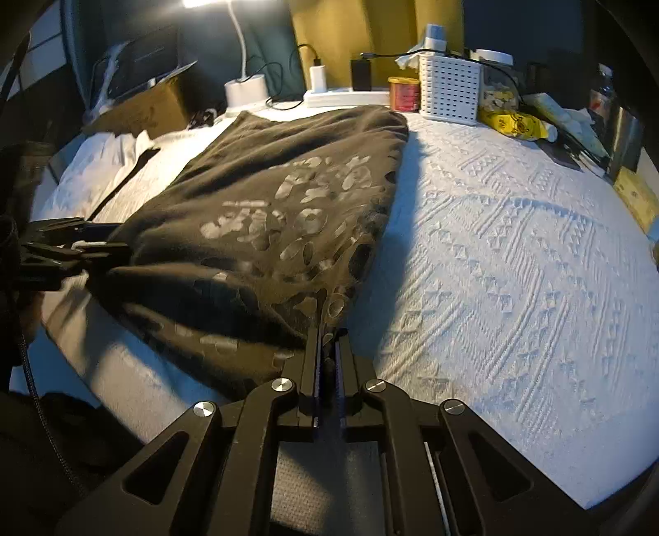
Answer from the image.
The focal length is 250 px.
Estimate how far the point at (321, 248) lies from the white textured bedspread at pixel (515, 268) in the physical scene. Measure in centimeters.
13.8

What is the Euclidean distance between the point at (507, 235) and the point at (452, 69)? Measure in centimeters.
29.0

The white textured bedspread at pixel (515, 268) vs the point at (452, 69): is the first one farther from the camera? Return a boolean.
false

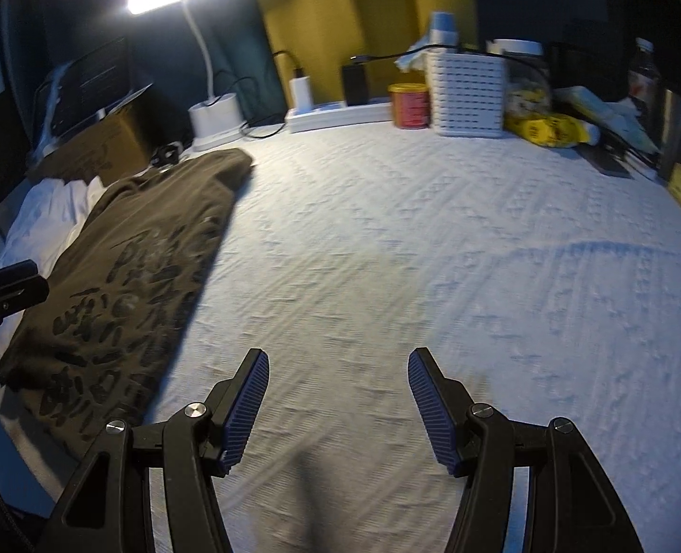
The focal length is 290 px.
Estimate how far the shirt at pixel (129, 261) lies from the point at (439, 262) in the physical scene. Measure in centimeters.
25.2

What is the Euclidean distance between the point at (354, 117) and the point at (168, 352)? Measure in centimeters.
39.5

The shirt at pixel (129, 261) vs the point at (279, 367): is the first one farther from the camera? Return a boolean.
true

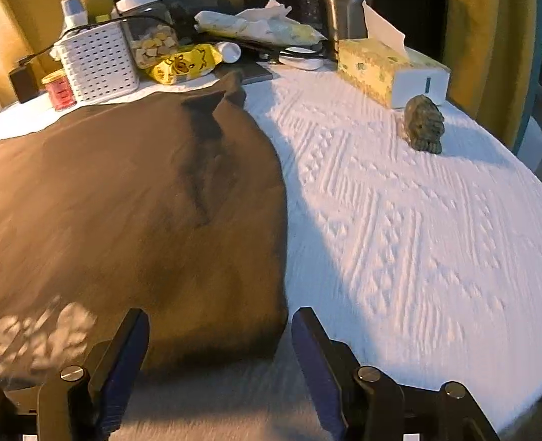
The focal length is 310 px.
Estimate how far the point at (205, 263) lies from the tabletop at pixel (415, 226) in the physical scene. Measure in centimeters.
13.8

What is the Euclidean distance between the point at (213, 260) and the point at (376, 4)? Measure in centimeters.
42.4

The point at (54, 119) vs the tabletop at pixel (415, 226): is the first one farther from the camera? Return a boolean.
true

